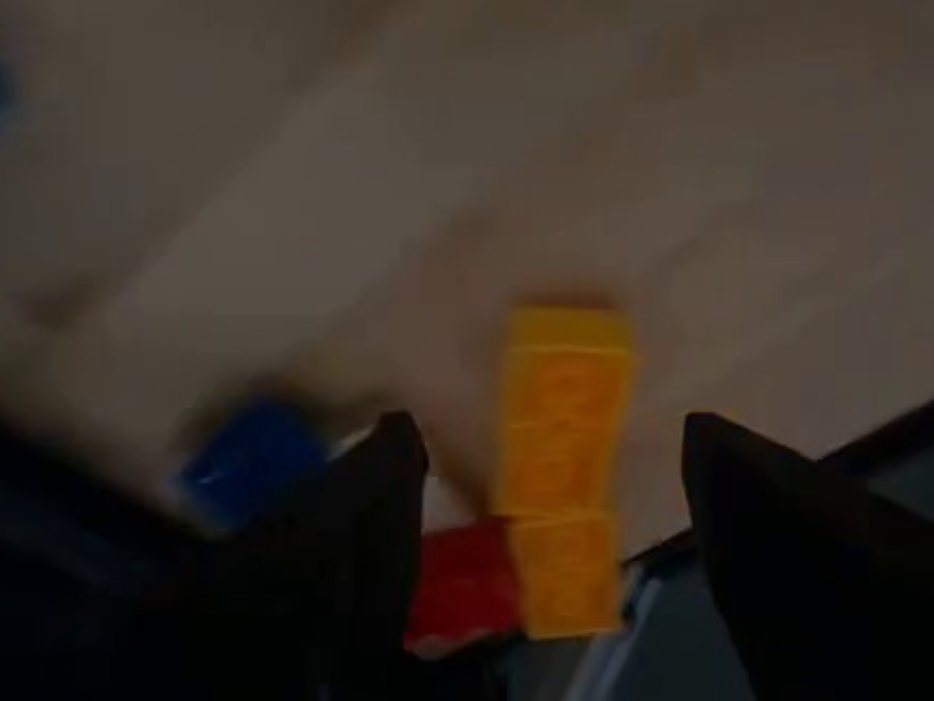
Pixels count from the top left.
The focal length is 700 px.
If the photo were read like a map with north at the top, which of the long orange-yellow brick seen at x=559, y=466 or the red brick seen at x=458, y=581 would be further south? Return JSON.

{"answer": "the red brick"}

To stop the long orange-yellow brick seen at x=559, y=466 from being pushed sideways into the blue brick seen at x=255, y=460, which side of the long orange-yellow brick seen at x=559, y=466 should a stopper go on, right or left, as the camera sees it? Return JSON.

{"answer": "left"}

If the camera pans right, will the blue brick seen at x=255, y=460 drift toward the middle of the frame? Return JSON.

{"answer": "no"}

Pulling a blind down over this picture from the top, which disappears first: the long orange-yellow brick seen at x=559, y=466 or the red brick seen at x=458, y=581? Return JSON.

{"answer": "the long orange-yellow brick"}

